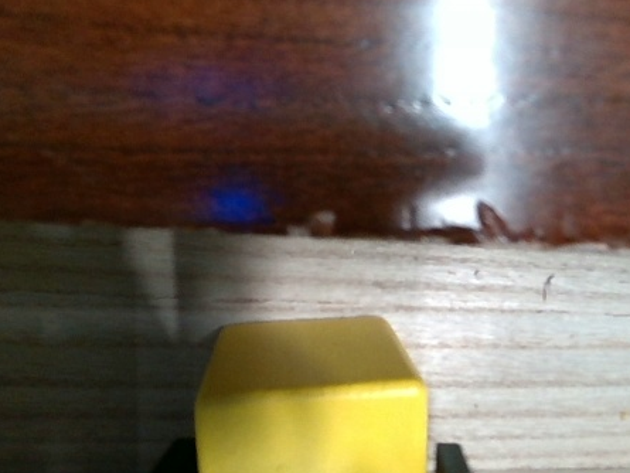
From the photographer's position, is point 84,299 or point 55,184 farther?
point 84,299

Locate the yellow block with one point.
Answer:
(310,451)

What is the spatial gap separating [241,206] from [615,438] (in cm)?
16.8

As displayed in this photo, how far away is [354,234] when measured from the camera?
2.66 inches

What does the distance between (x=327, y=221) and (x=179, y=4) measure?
0.096ft

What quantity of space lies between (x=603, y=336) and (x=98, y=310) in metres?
0.15

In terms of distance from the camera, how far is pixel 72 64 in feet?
0.21

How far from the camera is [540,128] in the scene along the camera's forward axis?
0.215 ft

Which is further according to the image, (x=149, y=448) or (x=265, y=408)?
(x=149, y=448)

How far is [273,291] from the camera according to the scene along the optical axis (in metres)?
0.16

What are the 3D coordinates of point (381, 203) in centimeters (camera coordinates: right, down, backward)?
(0.8, -0.4, -6.7)

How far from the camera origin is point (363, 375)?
12.0cm

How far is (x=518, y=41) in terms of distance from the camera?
0.210 ft

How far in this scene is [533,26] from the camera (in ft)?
0.21

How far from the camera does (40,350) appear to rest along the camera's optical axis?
159 mm

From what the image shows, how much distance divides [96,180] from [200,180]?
1.2cm

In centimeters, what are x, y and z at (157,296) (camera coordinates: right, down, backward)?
(-4.4, 1.7, -15.8)

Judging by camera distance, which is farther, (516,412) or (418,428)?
(516,412)
